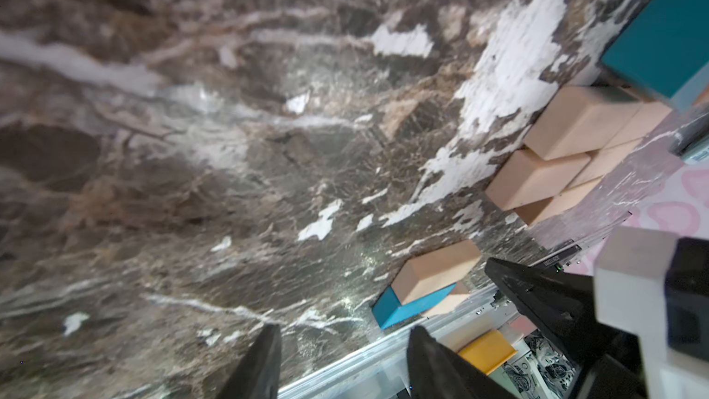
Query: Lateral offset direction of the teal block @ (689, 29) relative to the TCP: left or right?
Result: right
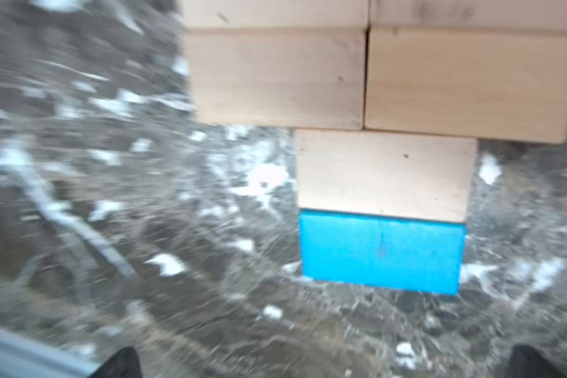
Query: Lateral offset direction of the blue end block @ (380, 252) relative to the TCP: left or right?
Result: right
